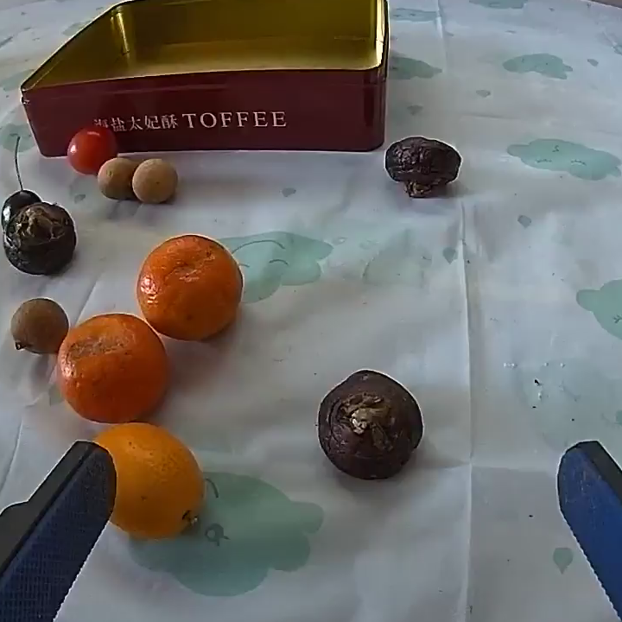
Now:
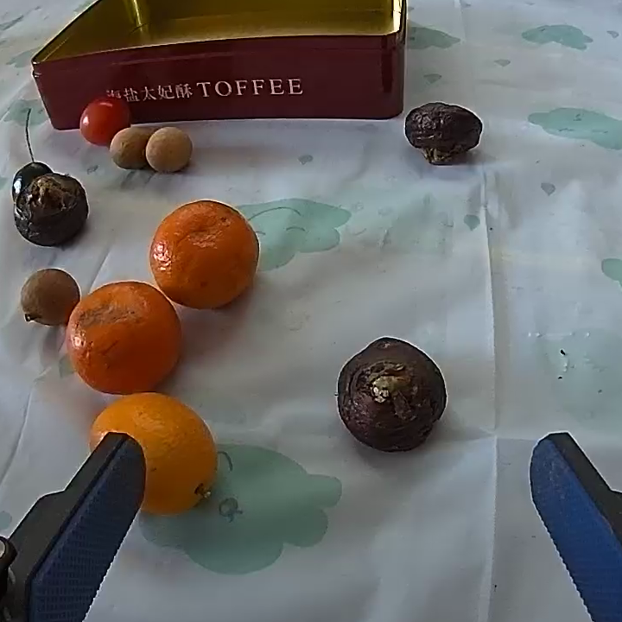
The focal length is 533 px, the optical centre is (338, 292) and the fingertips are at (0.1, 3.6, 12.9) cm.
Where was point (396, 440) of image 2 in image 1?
[374, 469]
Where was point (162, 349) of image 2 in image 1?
[150, 380]
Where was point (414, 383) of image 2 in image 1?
[391, 414]
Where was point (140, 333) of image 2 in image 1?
[128, 364]
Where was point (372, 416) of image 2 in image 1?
[352, 446]
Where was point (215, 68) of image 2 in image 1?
[200, 100]
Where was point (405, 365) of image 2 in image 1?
[383, 397]
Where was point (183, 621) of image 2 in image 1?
out of view
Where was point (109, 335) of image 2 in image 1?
[98, 366]
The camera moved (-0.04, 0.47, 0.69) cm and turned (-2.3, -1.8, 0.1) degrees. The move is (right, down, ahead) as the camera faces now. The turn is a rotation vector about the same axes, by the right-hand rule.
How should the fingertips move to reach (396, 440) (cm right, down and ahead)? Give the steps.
In image 1: (374, 469)
Lens distortion: small
Without the rotation = (374, 469) rotated by (2.3, 1.8, -0.1) degrees = (391, 446)
Parallax in y = 446 - 440 = 6 px, too small to triangulate
Depth ≈ 15.9 cm
Right of the camera = (x - centre x) · depth / focal length = (396 - 338) · 15.9 / 533 = 1.7 cm
Down from the camera = (y - centre y) · depth / focal length = (440 - 292) · 15.9 / 533 = 4.4 cm
Offset = (right, down, depth) - fingertips = (1.7, 4.4, 15.9) - (0.1, 3.6, 12.9) = (1.6, 0.8, 3.0) cm
Between the fingers? no
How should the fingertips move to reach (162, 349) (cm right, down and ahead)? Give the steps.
In image 1: (150, 380)
Lens distortion: small
Without the rotation = (150, 380) rotated by (2.3, 1.8, -0.1) degrees = (170, 358)
Parallax in y = 358 - 349 = 9 px, too small to triangulate
Depth ≈ 17.4 cm
Right of the camera ≈ -6.0 cm
Down from the camera ≈ 1.9 cm
Offset = (right, down, depth) - fingertips = (-6.0, 1.9, 17.4) - (0.1, 3.6, 12.9) = (-6.1, -1.7, 4.5) cm
Between the fingers? no
